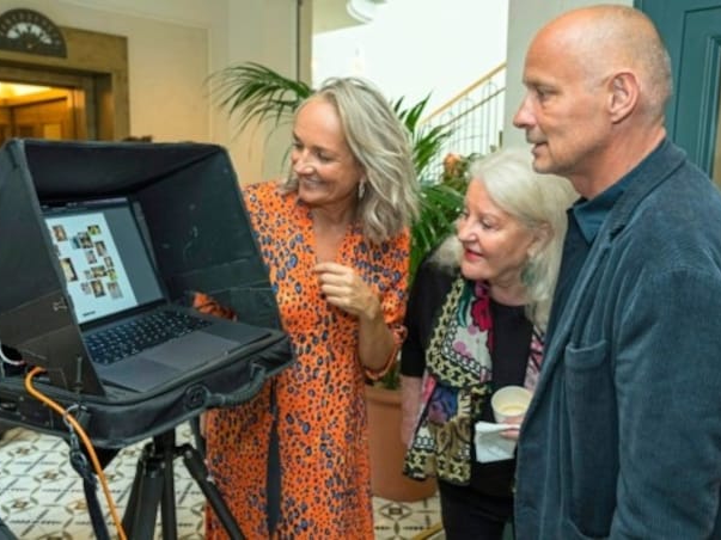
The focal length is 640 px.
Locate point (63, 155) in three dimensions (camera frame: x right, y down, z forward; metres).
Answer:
(-0.41, -0.16, 0.89)

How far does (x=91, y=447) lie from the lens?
0.75m

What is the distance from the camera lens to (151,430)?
774 mm

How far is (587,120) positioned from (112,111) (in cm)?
409

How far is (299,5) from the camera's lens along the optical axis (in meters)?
4.74

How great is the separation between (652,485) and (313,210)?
793mm

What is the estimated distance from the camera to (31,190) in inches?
29.7

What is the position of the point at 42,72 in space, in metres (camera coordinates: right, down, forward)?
(-2.00, -1.24, 4.09)

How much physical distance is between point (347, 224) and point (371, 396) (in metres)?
1.20

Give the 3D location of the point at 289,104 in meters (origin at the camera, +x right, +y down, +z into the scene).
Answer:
(-0.25, -0.59, 2.30)

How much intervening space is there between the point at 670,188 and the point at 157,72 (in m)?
4.32

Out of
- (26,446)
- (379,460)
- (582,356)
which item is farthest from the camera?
(26,446)

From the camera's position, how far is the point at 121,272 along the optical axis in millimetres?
1072

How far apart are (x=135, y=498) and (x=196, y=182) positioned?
53 cm

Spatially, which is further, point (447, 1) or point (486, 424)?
point (447, 1)

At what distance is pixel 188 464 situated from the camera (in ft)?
3.51

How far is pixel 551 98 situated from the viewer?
0.78m

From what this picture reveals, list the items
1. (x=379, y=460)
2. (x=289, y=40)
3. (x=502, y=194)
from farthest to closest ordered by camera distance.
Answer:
(x=289, y=40) > (x=379, y=460) > (x=502, y=194)

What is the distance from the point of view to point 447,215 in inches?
82.8

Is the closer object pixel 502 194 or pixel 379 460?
pixel 502 194

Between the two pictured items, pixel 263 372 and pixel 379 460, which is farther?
pixel 379 460

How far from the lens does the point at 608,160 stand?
2.59 feet

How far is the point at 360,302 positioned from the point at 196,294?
294 millimetres
